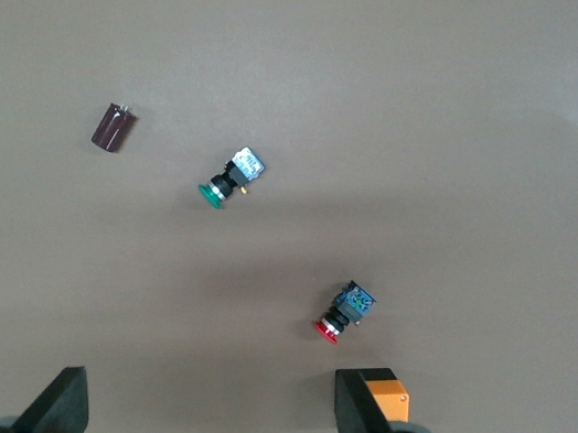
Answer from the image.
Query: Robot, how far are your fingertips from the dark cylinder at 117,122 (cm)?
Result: Approx. 39.7 centimetres
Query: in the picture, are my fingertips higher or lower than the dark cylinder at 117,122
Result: Lower
